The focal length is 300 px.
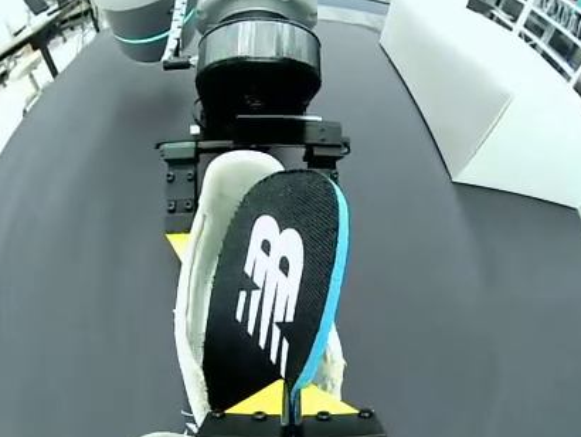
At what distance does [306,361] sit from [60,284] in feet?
0.823

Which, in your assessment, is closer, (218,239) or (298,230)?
(298,230)

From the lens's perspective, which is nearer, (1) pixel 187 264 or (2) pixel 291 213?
(2) pixel 291 213

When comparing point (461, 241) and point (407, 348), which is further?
point (461, 241)

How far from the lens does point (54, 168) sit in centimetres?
29.1

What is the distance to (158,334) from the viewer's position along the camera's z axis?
20.1 cm

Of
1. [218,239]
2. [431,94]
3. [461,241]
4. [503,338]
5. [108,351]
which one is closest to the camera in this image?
[218,239]

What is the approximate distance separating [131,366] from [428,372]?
238 mm

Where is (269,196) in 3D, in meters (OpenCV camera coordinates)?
(-0.009, -0.010, 0.131)

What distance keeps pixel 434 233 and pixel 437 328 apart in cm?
9.6

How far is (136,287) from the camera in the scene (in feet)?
0.720

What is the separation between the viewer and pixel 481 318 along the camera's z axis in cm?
22.6

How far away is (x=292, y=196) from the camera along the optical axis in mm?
123

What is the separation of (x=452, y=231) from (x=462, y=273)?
0.045 m

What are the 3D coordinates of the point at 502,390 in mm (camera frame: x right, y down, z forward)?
(198, 147, 188)

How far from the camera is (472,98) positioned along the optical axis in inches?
10.15

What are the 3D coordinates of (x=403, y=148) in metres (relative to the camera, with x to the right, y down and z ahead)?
(0.132, -0.088, 0.333)

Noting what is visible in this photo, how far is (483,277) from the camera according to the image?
0.249m

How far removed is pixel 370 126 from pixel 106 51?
563mm

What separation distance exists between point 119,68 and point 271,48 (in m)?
0.461

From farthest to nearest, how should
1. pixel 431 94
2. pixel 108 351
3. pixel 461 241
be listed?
pixel 431 94 > pixel 461 241 > pixel 108 351

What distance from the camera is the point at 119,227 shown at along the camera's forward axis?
0.816 ft

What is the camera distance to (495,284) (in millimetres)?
246
